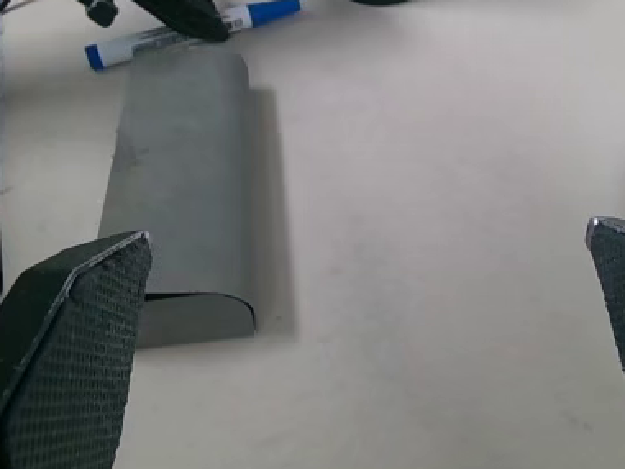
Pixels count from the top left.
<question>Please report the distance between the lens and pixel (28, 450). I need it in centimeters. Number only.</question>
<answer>6.2</answer>
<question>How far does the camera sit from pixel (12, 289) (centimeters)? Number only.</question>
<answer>7.5</answer>
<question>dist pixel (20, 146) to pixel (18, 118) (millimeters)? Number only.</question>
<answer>23</answer>
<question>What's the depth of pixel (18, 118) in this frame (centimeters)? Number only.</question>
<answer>34.8</answer>
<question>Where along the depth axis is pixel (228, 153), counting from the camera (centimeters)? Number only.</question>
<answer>27.7</answer>
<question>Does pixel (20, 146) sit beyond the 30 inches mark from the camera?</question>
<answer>nope</answer>
